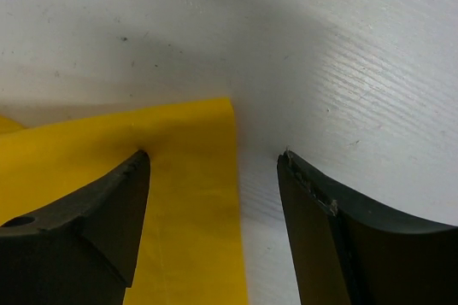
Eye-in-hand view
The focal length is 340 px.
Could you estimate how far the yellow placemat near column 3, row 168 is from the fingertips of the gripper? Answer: about 9.1 centimeters
